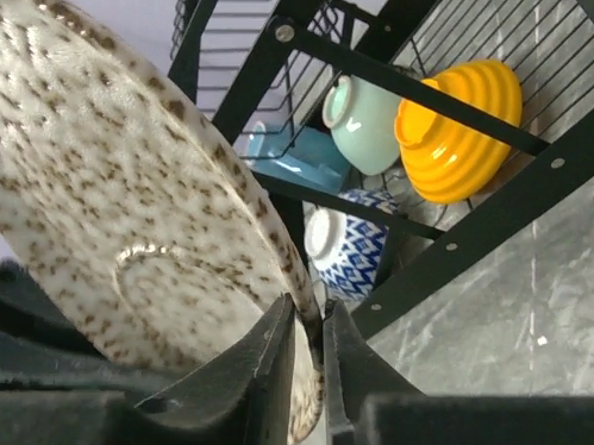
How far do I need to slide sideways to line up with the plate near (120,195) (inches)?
Left: 2.3 inches
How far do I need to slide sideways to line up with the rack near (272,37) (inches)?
Left: 0.8 inches
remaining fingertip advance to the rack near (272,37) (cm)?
~13.9 centimeters
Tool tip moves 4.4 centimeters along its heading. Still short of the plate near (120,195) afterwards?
No
